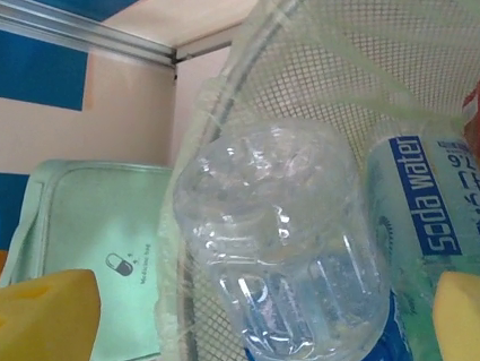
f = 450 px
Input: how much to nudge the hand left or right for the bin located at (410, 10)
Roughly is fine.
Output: right 62 millimeters
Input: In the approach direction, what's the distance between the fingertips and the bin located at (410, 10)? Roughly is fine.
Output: about 125 millimeters
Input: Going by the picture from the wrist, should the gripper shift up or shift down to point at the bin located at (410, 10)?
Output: up
